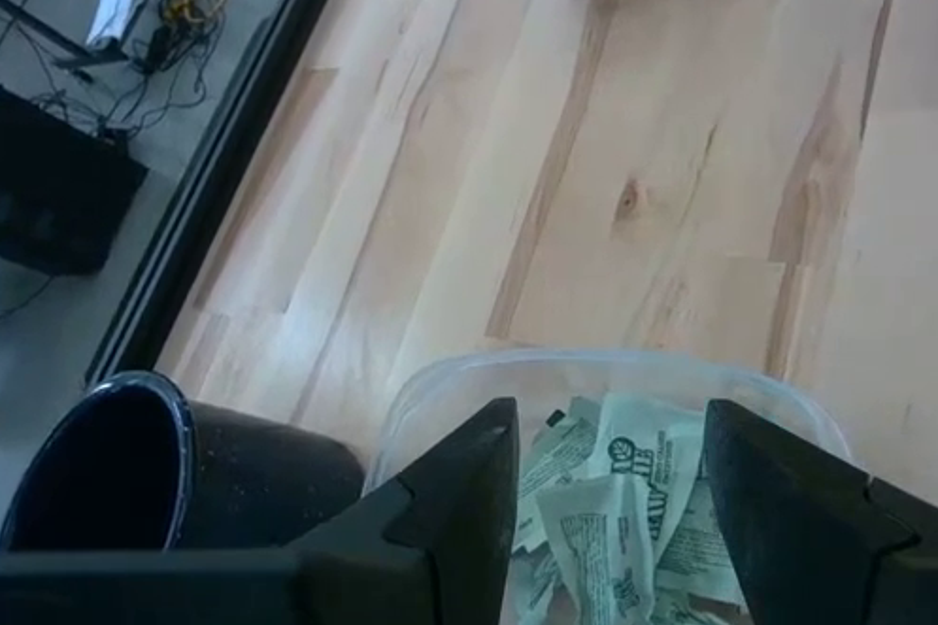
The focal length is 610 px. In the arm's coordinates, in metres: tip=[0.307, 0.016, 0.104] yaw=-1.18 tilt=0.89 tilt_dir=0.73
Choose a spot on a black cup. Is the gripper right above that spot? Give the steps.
Black cup: pixel (102, 467)
Where the gripper would land: (716, 516)
Gap right in the picture ~ -0.215 m
Gap up in the picture ~ 0.022 m
Picture right, in the arm's axes = (cos(yaw), sin(yaw)) = (cos(-1.18), sin(-1.18)) = (0.381, -0.925)
Picture up, in the arm's axes = (-sin(yaw), cos(yaw)) = (0.925, 0.381)
Move = gap right * picture right + gap up * picture up = -0.215 * (0.381, -0.925) + 0.022 * (0.925, 0.381) = (-0.062, 0.207) m
New position = tip + move = (0.307, 0.016) + (-0.062, 0.207) = (0.245, 0.223) m
Length of the move = sqrt((-0.062)**2 + 0.207**2) = 0.216 m
Lined up (within 0.02 m)? 0.216 >= 0.02, so no
